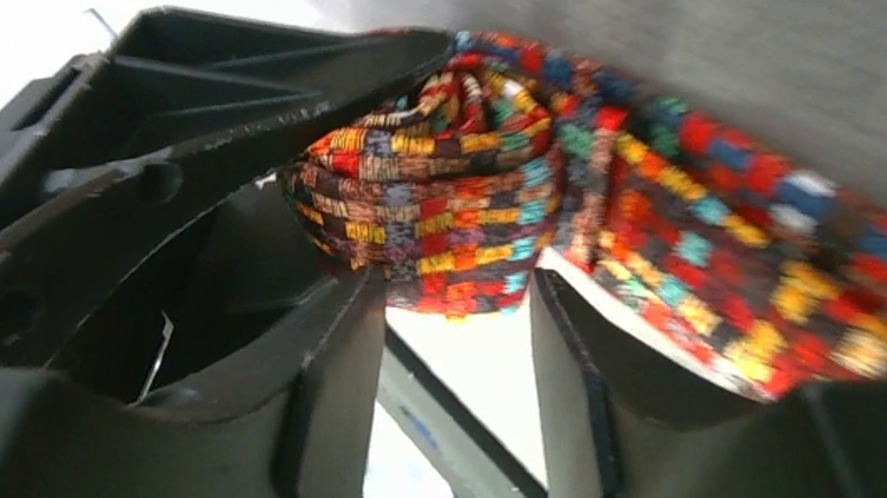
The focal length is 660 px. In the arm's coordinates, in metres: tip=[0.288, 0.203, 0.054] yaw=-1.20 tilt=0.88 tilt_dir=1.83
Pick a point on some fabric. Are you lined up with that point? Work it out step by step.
Fabric: pixel (533, 147)
Where the gripper would land if lowered vertically: (459, 274)
Gap right in the image ≈ -0.001 m
Gap up in the image ≈ 0.025 m
Image right, in the arm's axes = (cos(yaw), sin(yaw)) = (cos(-1.20), sin(-1.20)) = (0.362, -0.932)
Image up, in the arm's axes = (-sin(yaw), cos(yaw)) = (0.932, 0.362)
Move = gap right * image right + gap up * image up = -0.001 * (0.362, -0.932) + 0.025 * (0.932, 0.362) = (0.023, 0.010) m
Goal = tip + move = (0.288, 0.203) + (0.023, 0.010) = (0.311, 0.213) m
Distance to move = sqrt(0.023^2 + 0.010^2) = 0.025 m
Lined up (within 0.02 m)? 0.025 >= 0.02, so no
